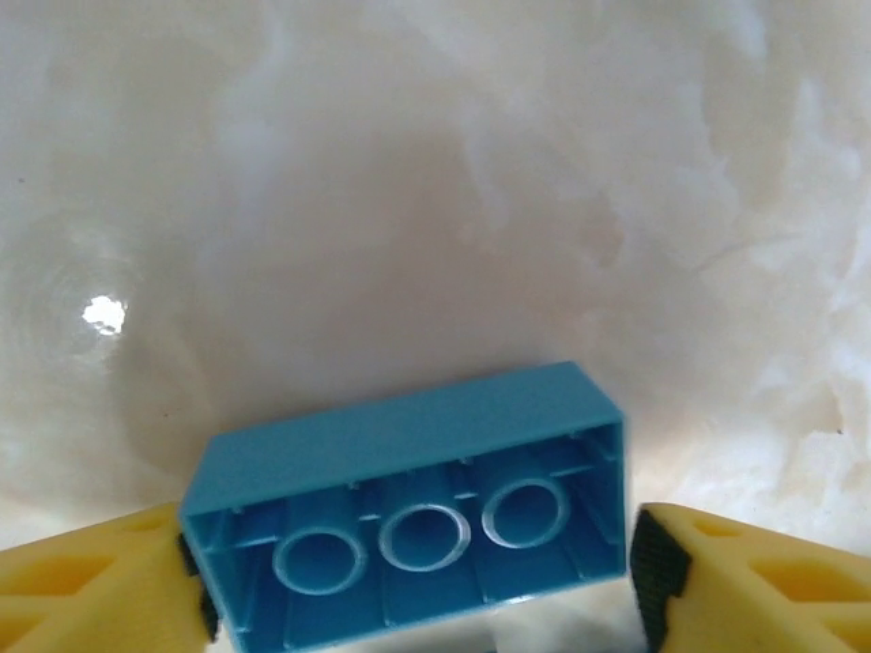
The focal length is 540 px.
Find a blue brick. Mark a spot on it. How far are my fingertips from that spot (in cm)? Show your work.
Where the fingertips would meet: pixel (431, 526), depth ≈ 9.4 cm
Blue brick: pixel (376, 517), depth ≈ 8.0 cm
Ahead = object depth - fingertip depth = 8.0 - 9.4 = -1.4 cm
Right of the fingertips ≈ -0.8 cm
Down from the fingertips ≈ -0.6 cm
Straight-line distance = sqrt(ahead^2 + right^2 + down^2) = sqrt((-1.4)^2 + (-0.8)^2 + (-0.6)^2) = 1.7 cm
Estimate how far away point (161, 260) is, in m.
0.08
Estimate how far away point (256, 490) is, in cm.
7.5
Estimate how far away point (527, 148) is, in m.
0.08
